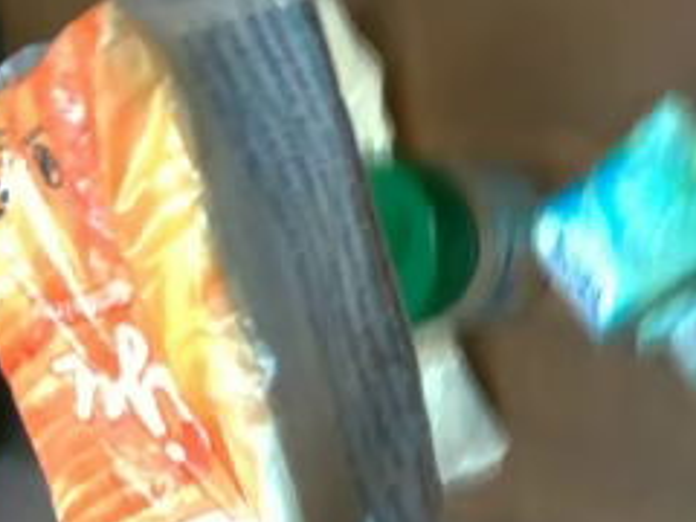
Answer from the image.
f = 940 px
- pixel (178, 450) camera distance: 103 millimetres
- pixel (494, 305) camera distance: 355 millimetres
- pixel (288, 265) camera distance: 89 millimetres
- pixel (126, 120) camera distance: 87 millimetres
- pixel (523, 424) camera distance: 391 millimetres
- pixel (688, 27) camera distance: 334 millimetres
